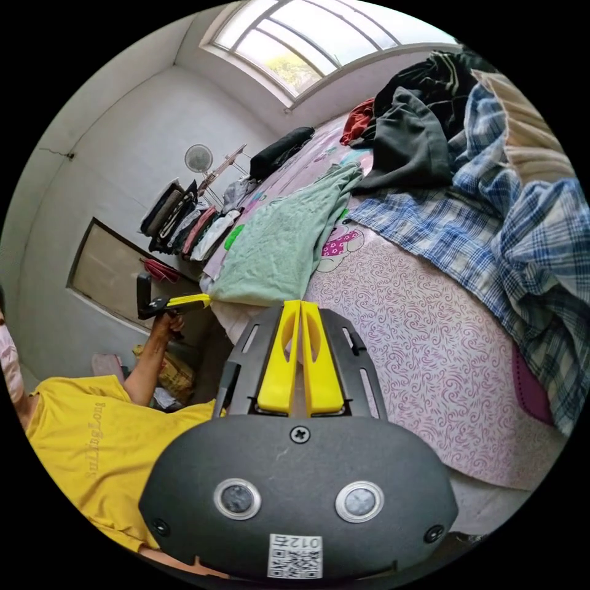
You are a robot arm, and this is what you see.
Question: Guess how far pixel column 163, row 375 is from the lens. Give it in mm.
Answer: Approximately 2020 millimeters

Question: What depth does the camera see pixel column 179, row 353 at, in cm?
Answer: Approximately 245.1 centimeters

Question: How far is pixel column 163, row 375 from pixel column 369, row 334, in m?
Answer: Approximately 2.926 meters

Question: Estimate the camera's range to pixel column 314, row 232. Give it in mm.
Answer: Approximately 307 millimeters

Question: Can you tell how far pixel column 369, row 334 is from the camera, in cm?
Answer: Approximately 18.1 centimeters

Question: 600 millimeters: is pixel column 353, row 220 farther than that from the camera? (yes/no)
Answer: No

